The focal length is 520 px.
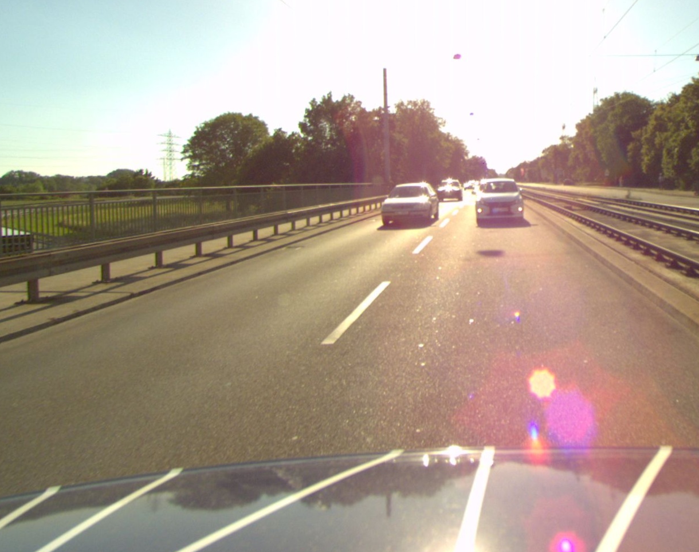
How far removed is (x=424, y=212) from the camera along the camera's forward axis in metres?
17.9

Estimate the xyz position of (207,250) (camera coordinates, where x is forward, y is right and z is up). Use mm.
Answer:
(14076, -3204, 717)

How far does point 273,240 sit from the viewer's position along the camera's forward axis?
15.4 meters

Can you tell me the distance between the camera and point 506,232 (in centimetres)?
1489

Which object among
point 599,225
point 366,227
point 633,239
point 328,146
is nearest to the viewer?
point 633,239

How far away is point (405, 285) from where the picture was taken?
333 inches

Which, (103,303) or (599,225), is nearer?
(103,303)

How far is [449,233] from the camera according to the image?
1521cm

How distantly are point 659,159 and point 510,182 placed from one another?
5024 centimetres

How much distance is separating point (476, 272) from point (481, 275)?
144 mm

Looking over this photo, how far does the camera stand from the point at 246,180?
84061mm

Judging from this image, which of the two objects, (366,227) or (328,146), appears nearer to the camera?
(366,227)

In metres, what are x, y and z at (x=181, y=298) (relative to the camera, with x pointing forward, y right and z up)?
(9.23, -2.43, -0.26)

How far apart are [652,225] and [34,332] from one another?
503 inches

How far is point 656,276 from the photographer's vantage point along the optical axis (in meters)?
6.94

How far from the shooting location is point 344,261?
1130cm

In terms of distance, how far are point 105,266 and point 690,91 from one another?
53.1m

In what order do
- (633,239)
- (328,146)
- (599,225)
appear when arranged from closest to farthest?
(633,239) → (599,225) → (328,146)

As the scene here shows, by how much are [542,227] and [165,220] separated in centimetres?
1116

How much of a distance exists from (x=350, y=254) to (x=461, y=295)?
5242 mm

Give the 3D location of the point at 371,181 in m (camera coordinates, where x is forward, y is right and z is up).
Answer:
(49.44, 2.27, 8.84)

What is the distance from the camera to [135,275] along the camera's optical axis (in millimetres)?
10976

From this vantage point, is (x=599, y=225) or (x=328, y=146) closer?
(x=599, y=225)
